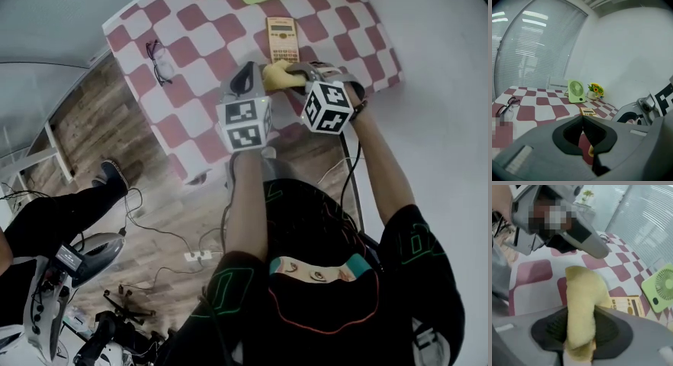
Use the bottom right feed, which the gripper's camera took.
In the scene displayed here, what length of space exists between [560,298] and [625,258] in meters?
0.336

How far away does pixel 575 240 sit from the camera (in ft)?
0.268

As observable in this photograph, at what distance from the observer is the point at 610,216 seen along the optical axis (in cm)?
83.9

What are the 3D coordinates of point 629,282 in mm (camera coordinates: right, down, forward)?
(167, 26, 225)

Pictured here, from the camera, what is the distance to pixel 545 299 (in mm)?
124

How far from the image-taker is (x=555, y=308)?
0.087 m

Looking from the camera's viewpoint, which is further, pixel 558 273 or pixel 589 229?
pixel 558 273

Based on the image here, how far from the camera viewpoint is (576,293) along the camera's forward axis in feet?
0.330

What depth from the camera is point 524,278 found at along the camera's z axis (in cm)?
12.7

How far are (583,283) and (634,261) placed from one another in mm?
370

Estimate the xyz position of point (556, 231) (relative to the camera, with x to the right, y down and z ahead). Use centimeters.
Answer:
(-2.9, -4.9, 7.0)

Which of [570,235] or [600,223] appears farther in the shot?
[600,223]

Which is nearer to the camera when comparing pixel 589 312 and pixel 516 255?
pixel 589 312

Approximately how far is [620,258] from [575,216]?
0.292 meters

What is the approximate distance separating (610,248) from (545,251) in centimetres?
27.8

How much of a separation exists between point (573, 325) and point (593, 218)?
1693 mm

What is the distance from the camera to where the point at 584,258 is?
21.6 cm

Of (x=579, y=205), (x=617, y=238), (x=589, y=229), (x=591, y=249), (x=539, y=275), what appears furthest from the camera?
(x=579, y=205)

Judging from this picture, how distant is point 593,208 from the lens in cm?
110.2

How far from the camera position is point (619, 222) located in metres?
0.753

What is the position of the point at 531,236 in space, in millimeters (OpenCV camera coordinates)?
(-73, -54, 80)

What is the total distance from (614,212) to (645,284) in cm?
112.2

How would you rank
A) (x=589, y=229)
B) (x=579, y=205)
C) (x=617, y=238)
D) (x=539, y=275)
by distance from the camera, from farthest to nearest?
(x=579, y=205)
(x=617, y=238)
(x=539, y=275)
(x=589, y=229)
